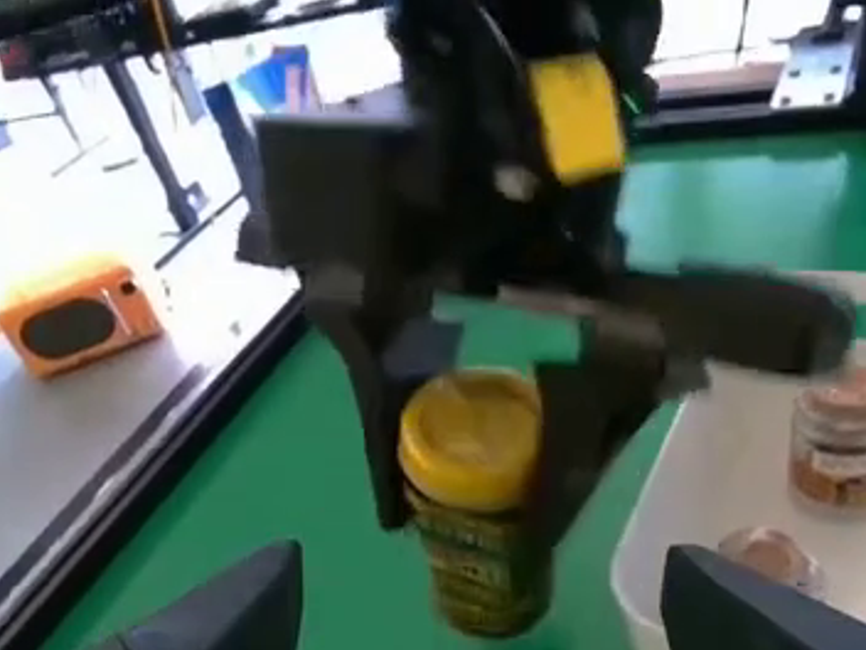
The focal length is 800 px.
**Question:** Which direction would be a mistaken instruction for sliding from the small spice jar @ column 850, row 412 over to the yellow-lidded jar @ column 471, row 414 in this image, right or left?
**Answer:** right

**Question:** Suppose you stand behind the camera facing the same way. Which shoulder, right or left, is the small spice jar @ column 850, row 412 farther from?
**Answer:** left

